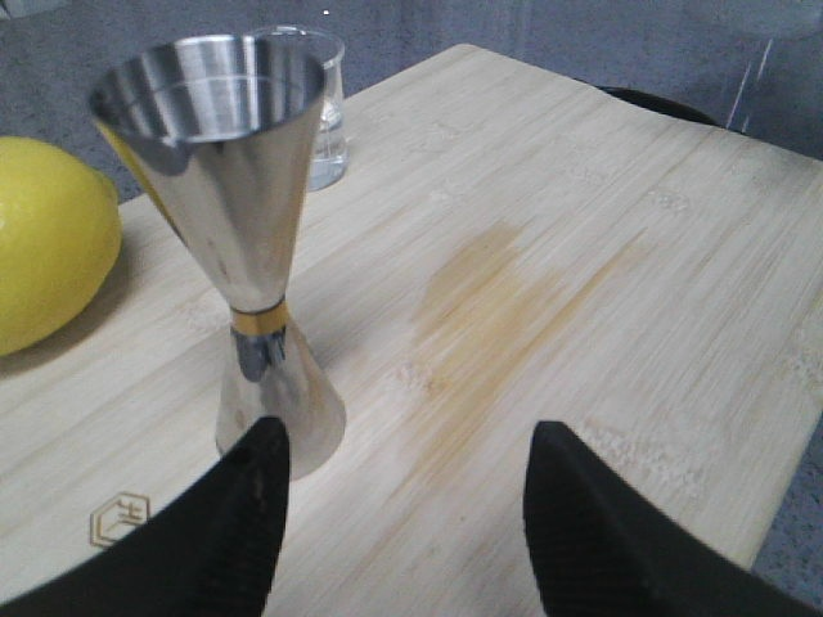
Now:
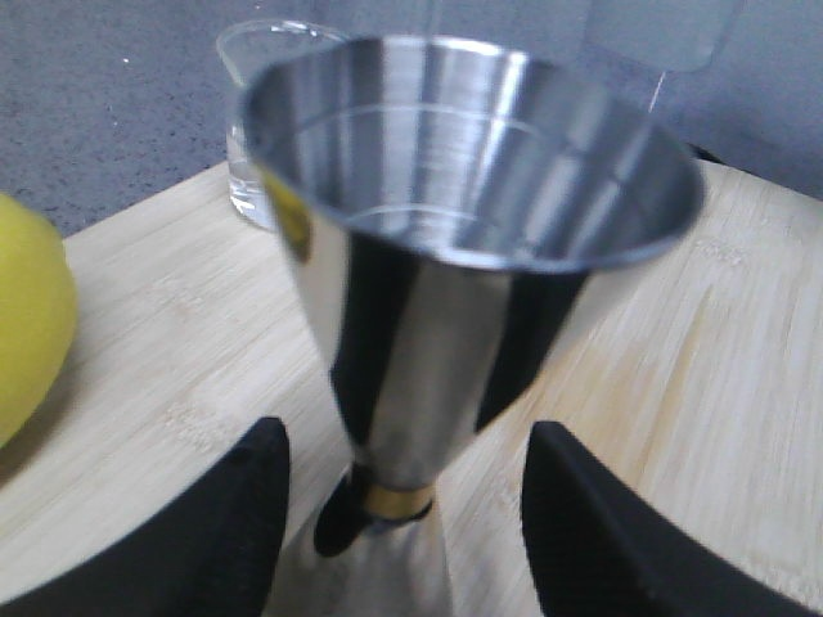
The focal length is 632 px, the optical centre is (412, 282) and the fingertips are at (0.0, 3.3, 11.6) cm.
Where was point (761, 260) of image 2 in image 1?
[708, 206]
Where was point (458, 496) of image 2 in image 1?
[369, 368]
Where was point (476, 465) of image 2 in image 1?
[389, 349]
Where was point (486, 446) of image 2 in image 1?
[401, 338]
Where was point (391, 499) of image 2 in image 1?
[245, 320]
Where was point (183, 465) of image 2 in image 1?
[186, 339]
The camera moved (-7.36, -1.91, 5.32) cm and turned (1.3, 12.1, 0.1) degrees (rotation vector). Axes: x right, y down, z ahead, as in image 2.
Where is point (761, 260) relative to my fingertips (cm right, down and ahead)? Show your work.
Same point in image 1: (708, 206)
Lens distortion: small
With the camera's turn undone = (708, 206) rotated by (-1.3, -12.1, -0.1) degrees = (557, 225)
Parallax in x = 557 - 761 = -204 px
Pixels from centre = 557 - 412 = 145 px
Depth = (focal length * move right - pixels from centre * move ahead) / parallax = (632 * (-7.36) - 145 * 5.32) / (-204) = (-4651.52 - 771.4) / (-204) = -5422.92 / (-204) = 26.6 cm
Right of the camera ~ 14.5 cm
Down from the camera ~ -0.9 cm
Offset = (right, down, depth) - fingertips = (14.5, -0.9, 26.6) - (0.0, 3.3, 11.6) = (14.5, -4.2, 15.0) cm
Is that point where the fingertips would close? no
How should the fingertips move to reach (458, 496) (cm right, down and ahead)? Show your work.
Same point in image 1: (369, 368)
Lens distortion: small
With the camera's turn undone = (369, 368) rotated by (-1.3, -12.1, -0.1) degrees = (231, 386)
Parallax in x = 231 - 458 = -227 px
Pixels from centre = 231 - 412 = -181 px
Depth = (focal length * move right - pixels from centre * move ahead) / parallax = (632 * (-7.36) - (-181) * 5.32) / (-227) = (-4651.52 - (-962.92)) / (-227) = -3688.6 / (-227) = 16.2 cm
Right of the camera = (x - centre x) * depth / focal length = (458 - 412) * 16.2 / 632 = 1.2 cm
Down from the camera = (y - centre y) * depth / focal length = (496 - 282) * 16.2 / 632 = 5.5 cm
Offset = (right, down, depth) - fingertips = (1.2, 5.5, 16.2) - (0.0, 3.3, 11.6) = (1.2, 2.2, 4.6) cm
Is that point where the fingertips would close? no
